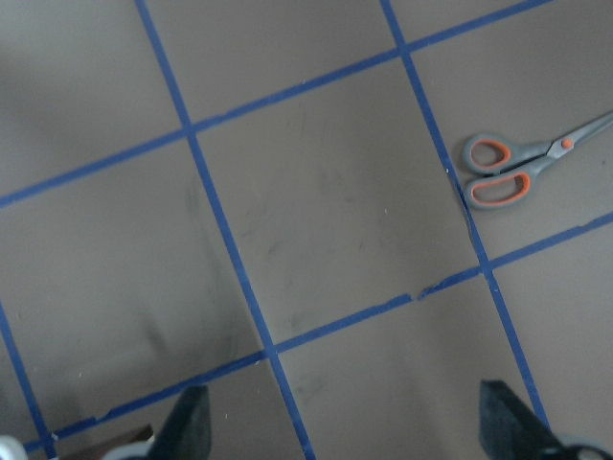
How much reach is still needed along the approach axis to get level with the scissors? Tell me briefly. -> Close to 31.7 centimeters.
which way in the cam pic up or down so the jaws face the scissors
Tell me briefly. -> Up from the camera's view.
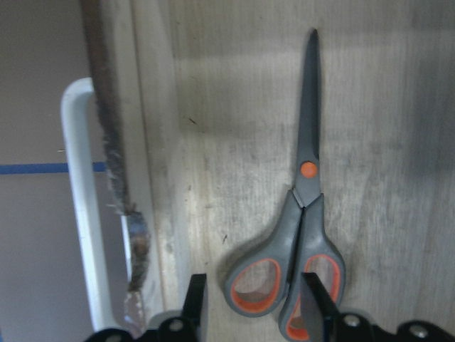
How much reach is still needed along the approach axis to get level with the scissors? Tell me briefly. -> Close to 6.6 centimeters.
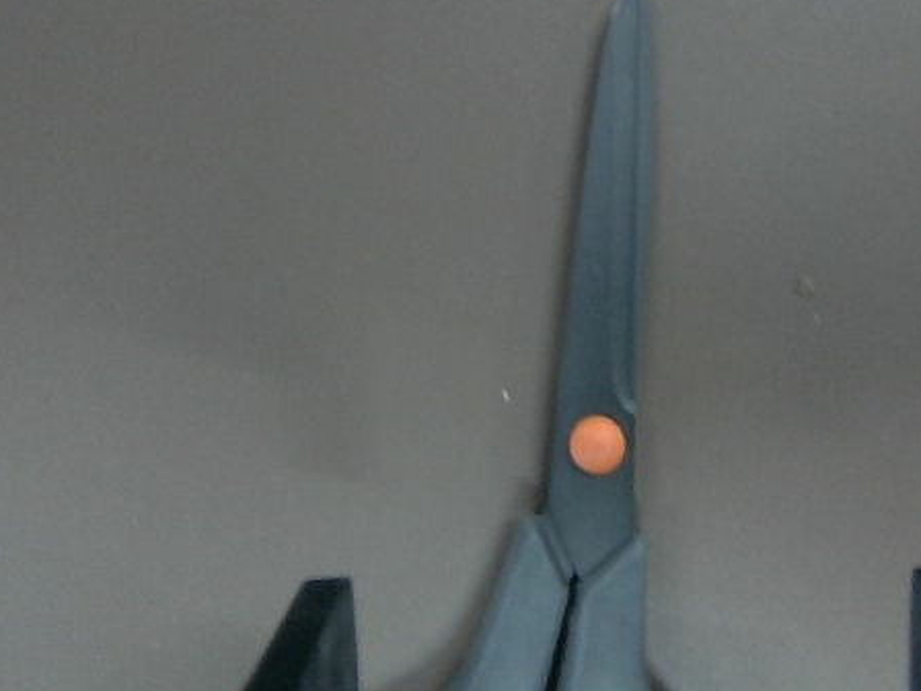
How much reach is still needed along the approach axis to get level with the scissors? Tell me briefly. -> Close to 1.3 centimeters.
